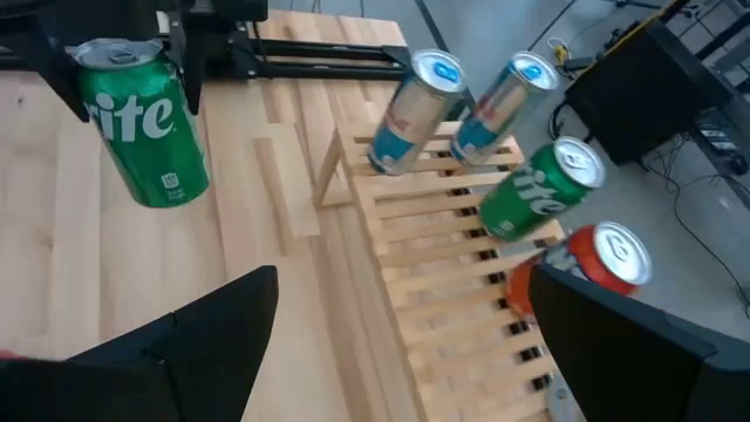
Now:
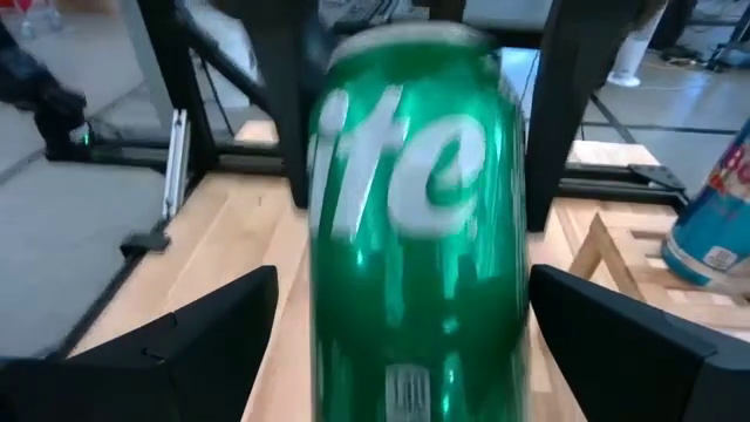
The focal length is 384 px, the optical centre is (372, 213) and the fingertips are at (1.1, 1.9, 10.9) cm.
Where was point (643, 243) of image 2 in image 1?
[360, 146]
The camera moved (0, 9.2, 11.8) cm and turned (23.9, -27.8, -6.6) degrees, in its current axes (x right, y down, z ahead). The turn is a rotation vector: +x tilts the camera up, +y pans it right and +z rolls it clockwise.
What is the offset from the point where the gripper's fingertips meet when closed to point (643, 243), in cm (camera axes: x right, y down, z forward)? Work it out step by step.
Same point in image 1: (360, 146)
Lens distortion: small
Corrected for the turn = (360, 146) rotated by (-23.9, 27.8, 6.6) degrees = (563, 325)
Disparity in y = 325 - 243 = 82 px
Pixels from centre = 325 - 213 = 112 px
Depth = (focal length * move down - pixels from centre * move ahead) / disparity = (384 * 9.2 - 112 * 11.8) / 82 = (3532.8 - 1321.6) / 82 = 2211.2 / 82 = 27.0 cm
Right of the camera ≈ 19.3 cm
Down from the camera ≈ 2.1 cm
Offset = (right, down, depth) - fingertips = (19.3, 2.1, 27.0) - (1.1, 1.9, 10.9) = (18.2, 0.2, 16.1) cm
Between the fingers? no
